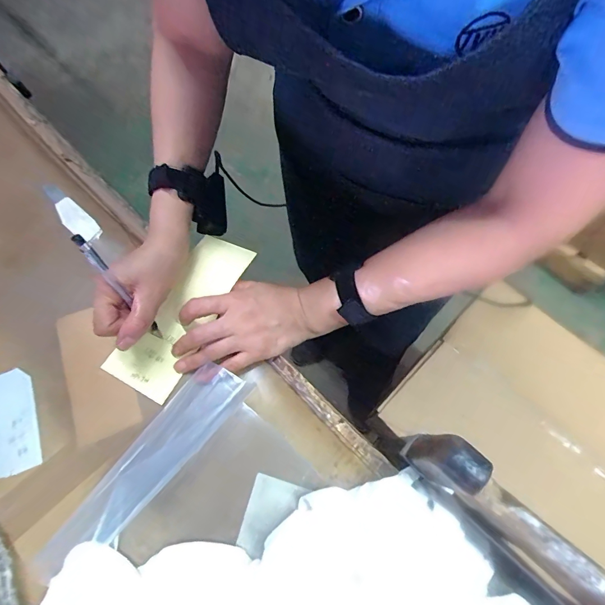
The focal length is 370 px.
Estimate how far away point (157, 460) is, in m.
0.326
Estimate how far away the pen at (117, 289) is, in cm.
35.0
